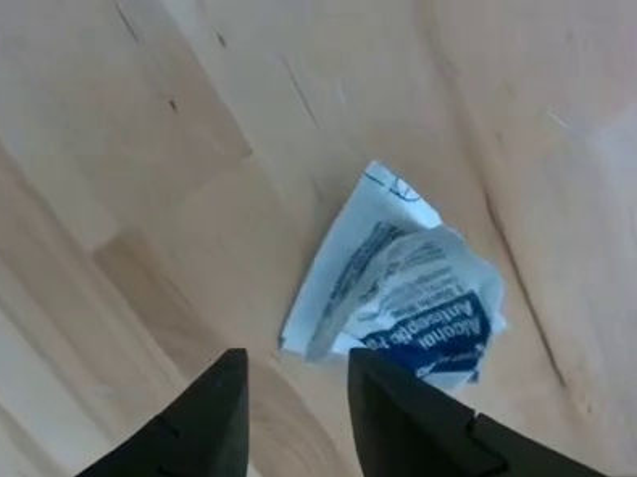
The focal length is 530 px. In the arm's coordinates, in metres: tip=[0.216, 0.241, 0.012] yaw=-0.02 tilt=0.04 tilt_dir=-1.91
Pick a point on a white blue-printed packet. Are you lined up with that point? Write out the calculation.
White blue-printed packet: at (400, 292)
Spot straight below the gripper: (306, 332)
Error right in the picture ≈ 0.020 m
Error up in the picture ≈ 0.013 m
Picture right, in the arm's axes = (cos(yaw), sin(yaw)) = (cos(-0.02), sin(-0.02)) = (1.000, -0.020)
Picture up, in the arm's axes = (-sin(yaw), cos(yaw)) = (0.020, 1.000)
Move = error right × picture right + error up × picture up = 0.020 × (1.000, -0.020) + 0.013 × (0.020, 1.000) = (0.020, 0.013) m
Target = tip + move = (0.216, 0.241) + (0.020, 0.013) = (0.236, 0.254) m
Length of the move = √(0.020² + 0.013²) = 0.024 m
Lined up (within 0.02 m)? 0.024 ≥ 0.02, so no
